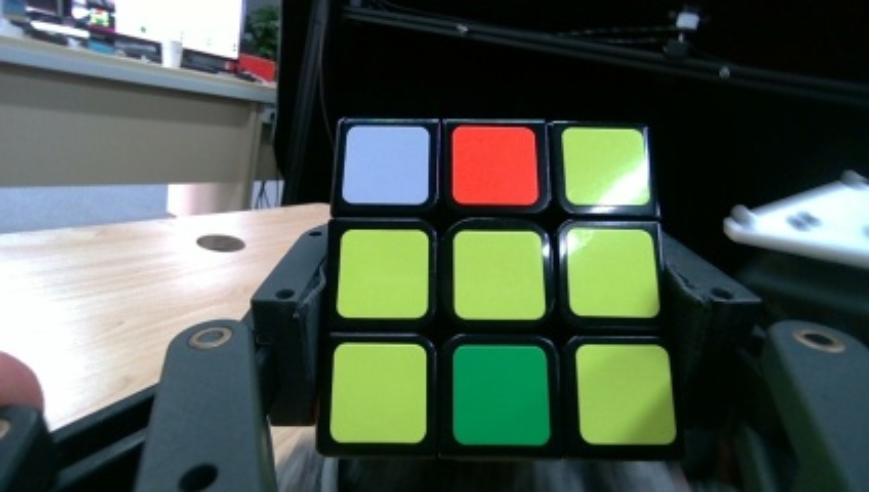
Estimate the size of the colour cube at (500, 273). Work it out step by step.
Real size ≈ 5.6 cm
Edges: (500, 121), (500, 458)
Size in the image = 458 - 121 = 337 px
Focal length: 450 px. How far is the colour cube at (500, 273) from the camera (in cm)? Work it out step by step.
Depth = focal length · real size / size in the image = 450 · 5.6 / 337 = 7.5 cm
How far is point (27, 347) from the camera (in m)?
0.271
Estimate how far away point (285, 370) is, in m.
0.073
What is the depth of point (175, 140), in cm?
156.6
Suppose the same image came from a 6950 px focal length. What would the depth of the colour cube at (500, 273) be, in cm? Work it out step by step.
Depth = focal length · real size / size in the image = 6950 · 5.6 / 337 = 115.5 cm
